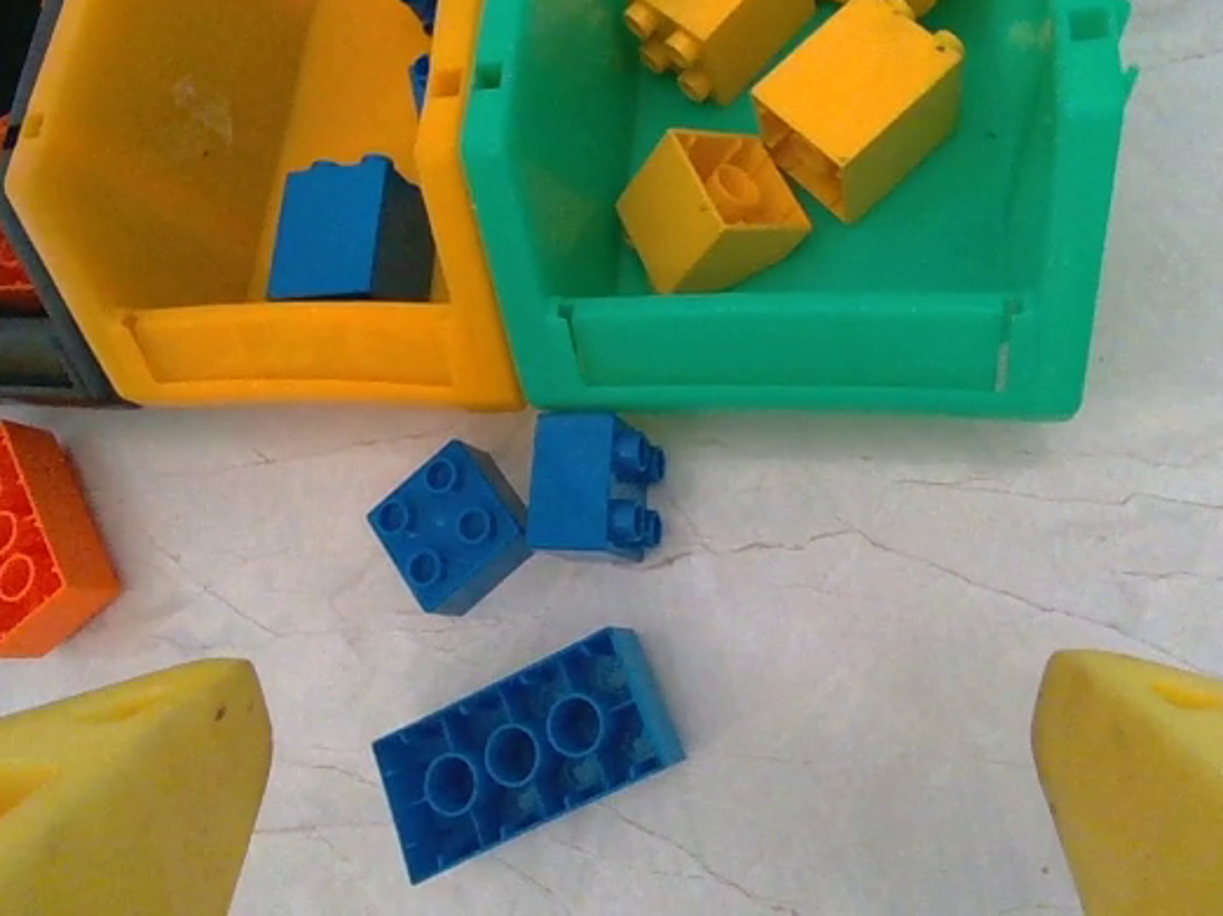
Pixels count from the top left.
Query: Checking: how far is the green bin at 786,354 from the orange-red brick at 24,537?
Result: 8.9 inches.
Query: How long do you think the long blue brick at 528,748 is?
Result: 2.6 inches.
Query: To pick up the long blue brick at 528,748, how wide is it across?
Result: 1.2 inches.
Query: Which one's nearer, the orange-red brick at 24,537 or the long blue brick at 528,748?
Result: The long blue brick.
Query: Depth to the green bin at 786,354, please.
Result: 7.7 inches.
